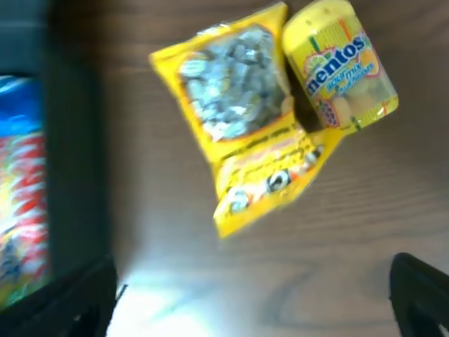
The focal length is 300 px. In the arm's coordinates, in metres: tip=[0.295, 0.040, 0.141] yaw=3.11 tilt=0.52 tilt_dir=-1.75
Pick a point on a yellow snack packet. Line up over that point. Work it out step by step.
Yellow snack packet: pixel (221, 69)
Going straight down, the gripper lands at: (235, 229)
Gap right in the picture ≈ -0.012 m
Gap up in the picture ≈ 0.115 m
Picture right, in the arm's axes = (cos(yaw), sin(yaw)) = (cos(3.11), sin(3.11)) = (-1.000, 0.032)
Picture up, in the arm's axes = (-sin(yaw), cos(yaw)) = (-0.032, -1.000)
Move = gap right * picture right + gap up * picture up = -0.012 * (-1.000, 0.032) + 0.115 * (-0.032, -1.000) = (0.008, -0.115) m
Goal = tip + move = (0.295, 0.040) + (0.008, -0.115) = (0.303, -0.075) m
Length of the move = sqrt(0.008^2 + (-0.115)^2) = 0.115 m
Lined up to begin with (within 0.02 m)? 0.115 >= 0.02, so no
